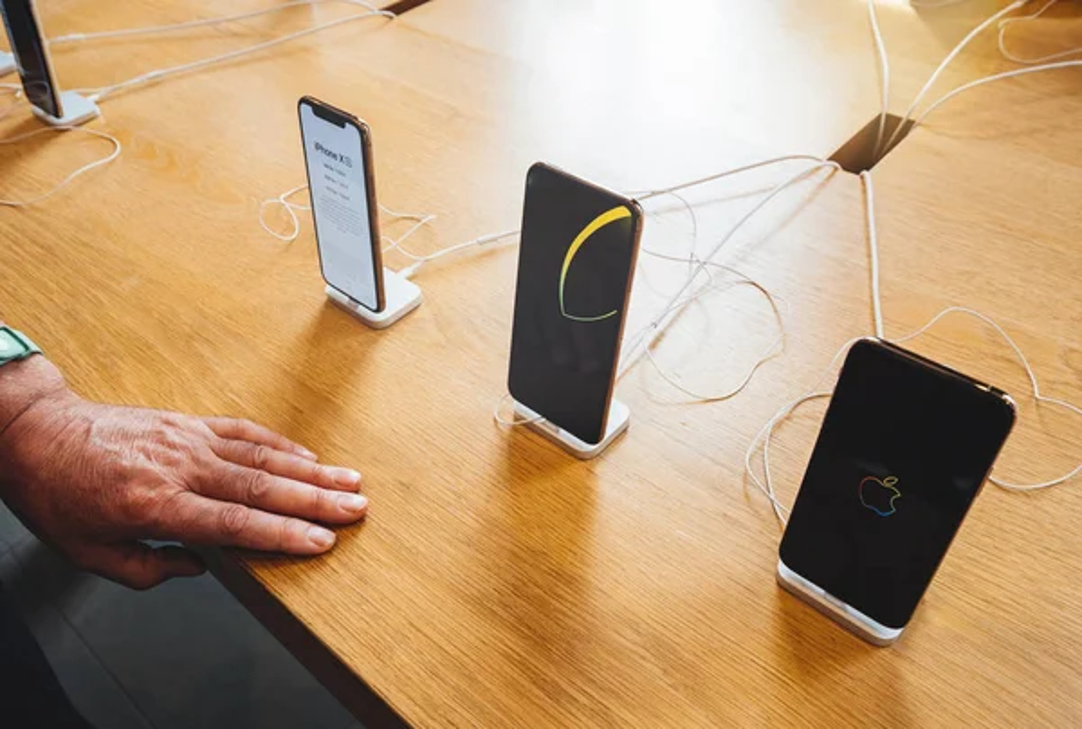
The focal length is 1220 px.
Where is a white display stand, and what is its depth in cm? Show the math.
Location: (572, 441)
Endpoints: (523, 424), (624, 430)
Apparent size = sqrt((624 - 523)^2 + (430 - 424)^2) = 101 px
Physical size ≈ 6.1 cm
Depth = focal length * physical size / apparent size = 1220 * 6.1 / 101 = 73.7 cm
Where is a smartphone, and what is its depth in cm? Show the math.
Location: (888, 484)
Endpoints: (837, 618), (938, 365)
Apparent size = sqrt((938 - 837)^2 + (618 - 365)^2) = 272 px
Physical size ≈ 13.7 cm
Depth = focal length * physical size / apparent size = 1220 * 13.7 / 272 = 61.4 cm
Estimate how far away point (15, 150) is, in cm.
96.5
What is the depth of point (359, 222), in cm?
76.2
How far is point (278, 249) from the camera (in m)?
0.870
